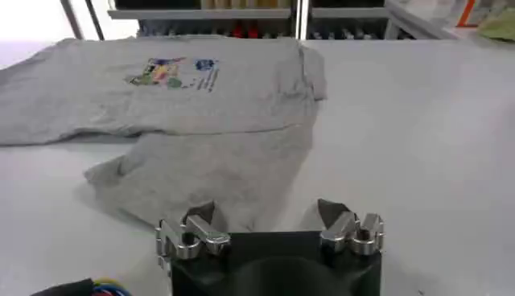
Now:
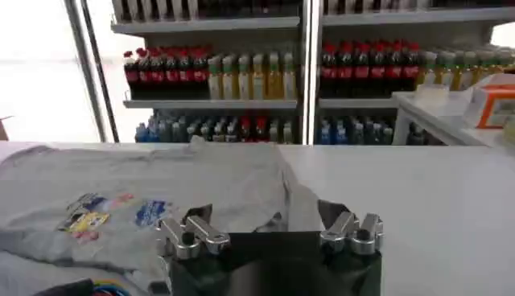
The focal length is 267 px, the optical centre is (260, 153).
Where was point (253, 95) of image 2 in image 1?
[245, 3]
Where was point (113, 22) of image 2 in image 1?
out of view
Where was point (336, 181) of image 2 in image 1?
[328, 64]
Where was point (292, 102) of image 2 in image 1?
[285, 11]
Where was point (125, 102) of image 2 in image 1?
[109, 12]
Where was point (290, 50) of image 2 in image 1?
out of view
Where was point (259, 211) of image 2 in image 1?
[266, 83]
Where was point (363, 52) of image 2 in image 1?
out of view
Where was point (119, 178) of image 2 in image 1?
[139, 66]
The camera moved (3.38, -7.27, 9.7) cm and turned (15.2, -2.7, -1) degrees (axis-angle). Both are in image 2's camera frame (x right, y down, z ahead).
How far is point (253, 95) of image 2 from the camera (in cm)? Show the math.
Match in image 1: (245, 3)
Lens distortion: small
With the camera's turn undone = (245, 3) rotated by (-15.2, 2.7, 1) degrees = (260, 86)
Parallax in y = 86 - 95 = -9 px, too small to triangulate
Depth by eye ≈ 129.6 cm
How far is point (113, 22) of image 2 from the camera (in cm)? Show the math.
Match in image 1: out of view, so can't triangulate
Depth by eye ≈ 127.9 cm
